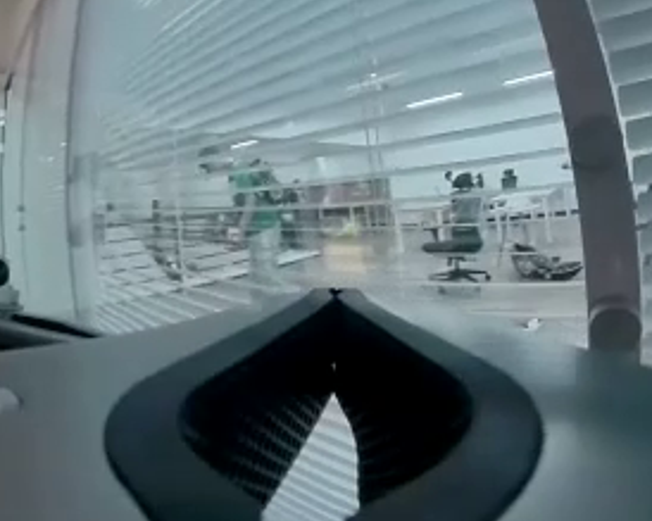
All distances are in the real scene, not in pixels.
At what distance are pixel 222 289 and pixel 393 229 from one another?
270 mm

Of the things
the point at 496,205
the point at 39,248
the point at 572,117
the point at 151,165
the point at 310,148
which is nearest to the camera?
the point at 572,117

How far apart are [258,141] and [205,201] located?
131 mm

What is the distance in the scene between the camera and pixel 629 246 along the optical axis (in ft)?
0.660

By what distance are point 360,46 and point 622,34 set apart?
0.230 m

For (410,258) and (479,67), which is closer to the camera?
(479,67)

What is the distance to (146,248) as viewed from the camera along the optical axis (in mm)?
620

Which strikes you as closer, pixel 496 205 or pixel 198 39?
pixel 496 205

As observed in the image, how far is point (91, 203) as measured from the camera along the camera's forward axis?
77.4cm

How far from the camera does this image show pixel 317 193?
1.212 feet

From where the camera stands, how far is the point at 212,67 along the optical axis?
44.1 cm

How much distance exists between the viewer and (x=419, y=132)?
28.9cm

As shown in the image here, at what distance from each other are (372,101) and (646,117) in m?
0.226

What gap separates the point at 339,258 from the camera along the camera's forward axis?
0.369 meters

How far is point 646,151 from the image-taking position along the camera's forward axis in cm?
18.2

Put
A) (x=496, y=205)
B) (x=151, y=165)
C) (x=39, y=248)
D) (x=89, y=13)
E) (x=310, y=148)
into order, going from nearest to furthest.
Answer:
(x=496, y=205)
(x=310, y=148)
(x=151, y=165)
(x=89, y=13)
(x=39, y=248)

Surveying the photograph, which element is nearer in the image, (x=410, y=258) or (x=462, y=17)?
(x=462, y=17)

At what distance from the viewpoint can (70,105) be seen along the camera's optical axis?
857mm

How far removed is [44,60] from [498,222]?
1.771 meters

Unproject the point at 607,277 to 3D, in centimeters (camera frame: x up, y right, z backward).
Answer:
(-2.5, 18.8, -21.6)

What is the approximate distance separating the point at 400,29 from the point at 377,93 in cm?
6.5

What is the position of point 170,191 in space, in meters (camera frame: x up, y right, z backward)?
(0.096, -0.245, -0.544)

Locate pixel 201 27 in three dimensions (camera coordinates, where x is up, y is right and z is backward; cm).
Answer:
(33.1, -19.6, -44.5)
